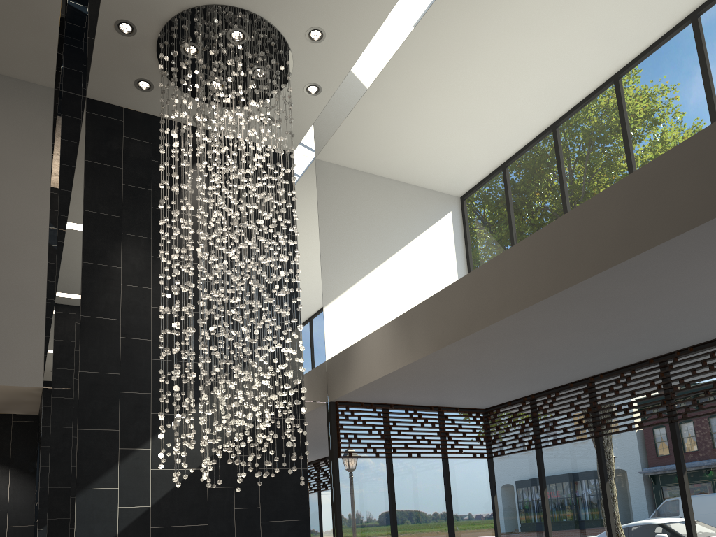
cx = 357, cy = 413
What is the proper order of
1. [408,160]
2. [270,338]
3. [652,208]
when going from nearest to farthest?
[652,208] → [270,338] → [408,160]

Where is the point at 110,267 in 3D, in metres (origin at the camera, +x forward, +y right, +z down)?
(6.07, -2.49, -1.47)

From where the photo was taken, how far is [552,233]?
4.08 meters

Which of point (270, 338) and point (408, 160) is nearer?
point (270, 338)

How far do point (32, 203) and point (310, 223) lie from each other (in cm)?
300

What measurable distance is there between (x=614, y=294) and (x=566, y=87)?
12.3 feet

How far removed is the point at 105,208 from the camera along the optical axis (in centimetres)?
616

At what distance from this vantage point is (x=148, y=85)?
623cm

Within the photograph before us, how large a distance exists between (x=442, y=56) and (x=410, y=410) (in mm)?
3821

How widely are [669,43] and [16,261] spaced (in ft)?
21.8

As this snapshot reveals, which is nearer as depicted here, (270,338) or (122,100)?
(270,338)

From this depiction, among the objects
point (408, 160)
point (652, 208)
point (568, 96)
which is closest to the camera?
point (652, 208)

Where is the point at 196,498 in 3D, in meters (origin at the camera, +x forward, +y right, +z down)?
(6.03, -1.62, 0.85)

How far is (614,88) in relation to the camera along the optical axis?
643cm

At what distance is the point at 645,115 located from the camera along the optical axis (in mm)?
6128

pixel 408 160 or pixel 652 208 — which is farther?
pixel 408 160

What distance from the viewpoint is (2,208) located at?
5.69 meters

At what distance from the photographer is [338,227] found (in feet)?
24.7

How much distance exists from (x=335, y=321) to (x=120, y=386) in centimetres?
260

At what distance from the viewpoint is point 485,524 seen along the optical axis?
774 cm

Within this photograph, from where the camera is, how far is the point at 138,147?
21.2 feet

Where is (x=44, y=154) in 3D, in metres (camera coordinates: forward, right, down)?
(5.97, -3.11, -2.57)

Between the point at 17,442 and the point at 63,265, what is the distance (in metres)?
2.04
